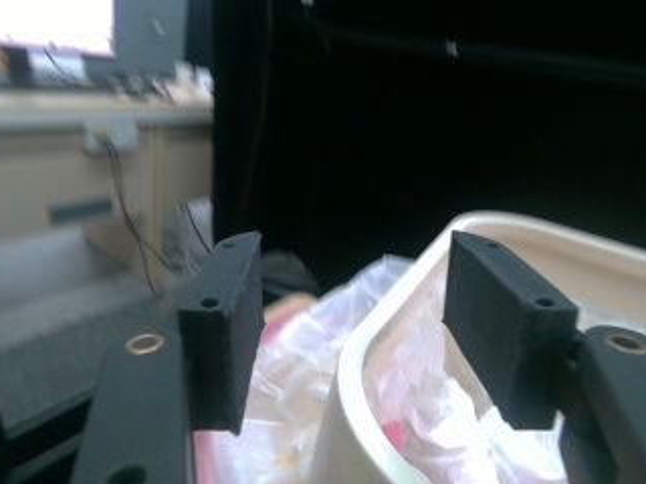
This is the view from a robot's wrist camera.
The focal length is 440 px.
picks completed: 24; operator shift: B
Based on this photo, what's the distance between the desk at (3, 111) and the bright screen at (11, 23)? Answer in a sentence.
The vector from the desk at (3, 111) to the bright screen at (11, 23) has a length of 0.43 m.
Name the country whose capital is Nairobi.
Kenya
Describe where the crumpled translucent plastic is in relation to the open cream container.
Some of the plastic is inside the container and some is next to it on the left.
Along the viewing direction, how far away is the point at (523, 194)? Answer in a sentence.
Along the camera's viewing axis, the point at (523, 194) is 1.11 m out.
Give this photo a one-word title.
Gripper
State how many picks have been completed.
24 picks
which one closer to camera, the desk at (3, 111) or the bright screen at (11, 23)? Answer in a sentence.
Between the desk at (3, 111) and the bright screen at (11, 23), the one that comes first in depth is the desk.
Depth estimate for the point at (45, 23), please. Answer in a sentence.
Looking through the camera, the point at (45, 23) is about 1.40 m away.
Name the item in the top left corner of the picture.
It is a brightly lit screen.
